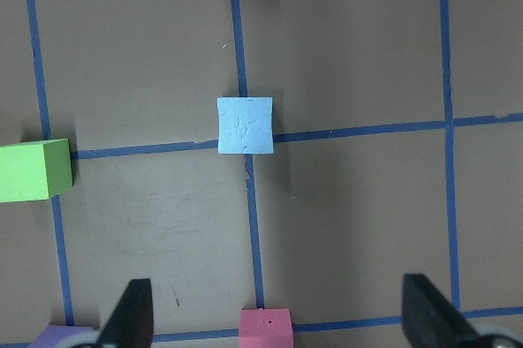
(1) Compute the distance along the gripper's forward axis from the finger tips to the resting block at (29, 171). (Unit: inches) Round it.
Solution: 11 inches
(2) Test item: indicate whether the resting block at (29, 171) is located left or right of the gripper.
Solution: Left
